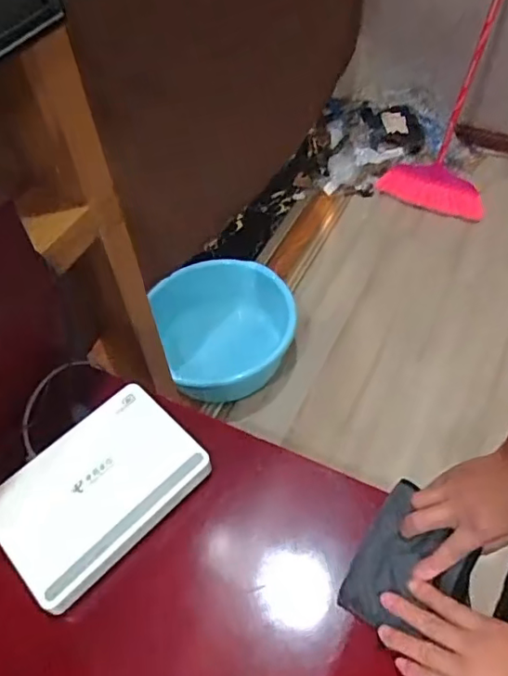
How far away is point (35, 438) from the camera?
62.2 cm

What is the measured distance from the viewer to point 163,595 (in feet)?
1.879

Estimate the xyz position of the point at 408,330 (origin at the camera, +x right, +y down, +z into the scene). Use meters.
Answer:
(0.404, -0.024, 1.444)

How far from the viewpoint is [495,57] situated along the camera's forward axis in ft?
4.775

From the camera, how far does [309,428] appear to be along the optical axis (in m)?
1.336

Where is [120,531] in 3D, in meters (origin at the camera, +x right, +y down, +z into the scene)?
(-0.130, 0.186, 0.553)

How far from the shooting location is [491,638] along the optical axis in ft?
1.470

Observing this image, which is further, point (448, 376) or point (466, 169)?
point (466, 169)

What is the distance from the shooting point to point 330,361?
141.8cm

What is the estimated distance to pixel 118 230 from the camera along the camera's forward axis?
775 millimetres

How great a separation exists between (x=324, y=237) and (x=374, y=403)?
56.0 cm

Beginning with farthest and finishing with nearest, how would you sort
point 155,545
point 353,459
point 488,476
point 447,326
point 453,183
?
point 453,183 > point 447,326 > point 353,459 > point 155,545 > point 488,476

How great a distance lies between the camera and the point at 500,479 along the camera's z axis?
511 mm

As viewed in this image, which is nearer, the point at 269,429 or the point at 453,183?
the point at 269,429

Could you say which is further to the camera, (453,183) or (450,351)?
(453,183)

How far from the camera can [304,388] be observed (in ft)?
4.534

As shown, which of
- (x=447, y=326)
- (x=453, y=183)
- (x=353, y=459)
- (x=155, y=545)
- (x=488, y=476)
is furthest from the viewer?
(x=453, y=183)

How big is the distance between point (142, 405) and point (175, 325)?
83.4cm

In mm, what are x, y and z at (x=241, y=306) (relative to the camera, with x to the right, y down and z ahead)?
(-32, -87, 1437)

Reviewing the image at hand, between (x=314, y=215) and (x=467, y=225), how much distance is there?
0.464m

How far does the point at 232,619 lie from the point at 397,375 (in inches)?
37.03

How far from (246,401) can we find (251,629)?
790 mm

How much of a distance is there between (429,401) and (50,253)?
1.010 m
